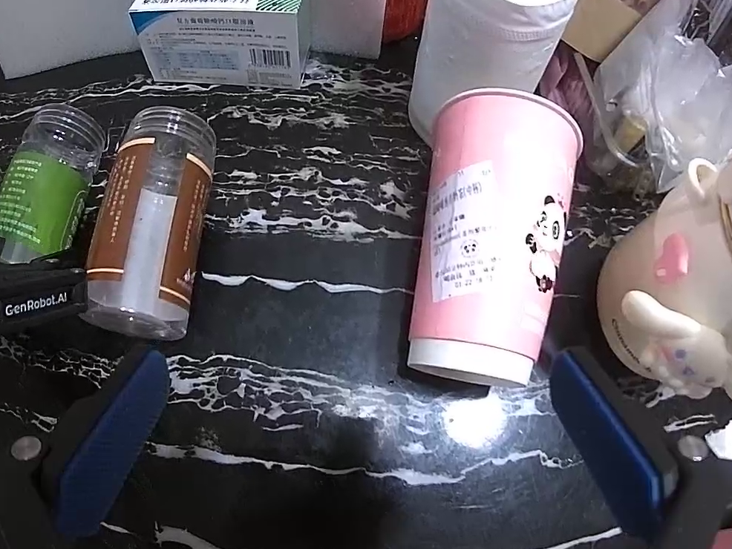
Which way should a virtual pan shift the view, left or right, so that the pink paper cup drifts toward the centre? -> right
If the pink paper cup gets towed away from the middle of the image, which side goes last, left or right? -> left
